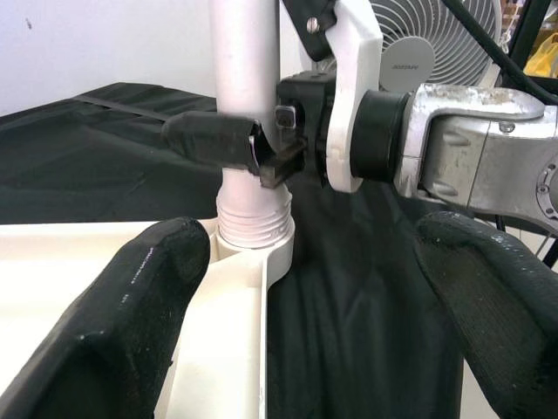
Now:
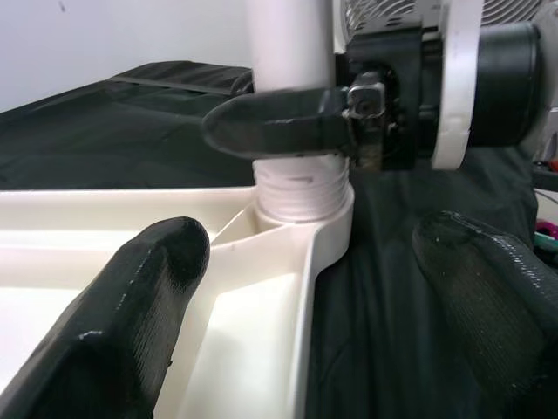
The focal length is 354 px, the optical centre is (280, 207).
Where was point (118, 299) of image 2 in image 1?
on the gripper
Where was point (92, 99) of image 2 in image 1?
[61, 122]
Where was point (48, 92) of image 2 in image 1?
[12, 110]
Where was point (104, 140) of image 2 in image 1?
[76, 171]
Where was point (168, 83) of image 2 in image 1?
[140, 109]
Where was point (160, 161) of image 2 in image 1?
[136, 197]
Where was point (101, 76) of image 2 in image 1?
[69, 95]
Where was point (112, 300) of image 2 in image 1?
on the gripper
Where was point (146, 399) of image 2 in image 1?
on the gripper
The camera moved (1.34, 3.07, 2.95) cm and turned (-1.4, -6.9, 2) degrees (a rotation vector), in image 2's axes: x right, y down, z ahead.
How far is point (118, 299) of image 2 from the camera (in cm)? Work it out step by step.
In image 1: it moves with the camera, so can't triangulate
Depth ≈ 6.0 cm
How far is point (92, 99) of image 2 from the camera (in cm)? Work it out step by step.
In image 1: (61, 122)
Lens distortion: small
Without the rotation = (61, 122) rotated by (1.4, 6.9, -2) degrees = (112, 125)
Shift in y = 125 - 99 = 26 px
Pixels from centre = 125 - 207 = -82 px
Depth = (focal length * move down - pixels from centre * move ahead) / shift = (354 * 3.07 - (-82) * 2.95) / 26 = (1086.78 - (-241.9)) / 26 = 1328.68 / 26 = 51.1 cm
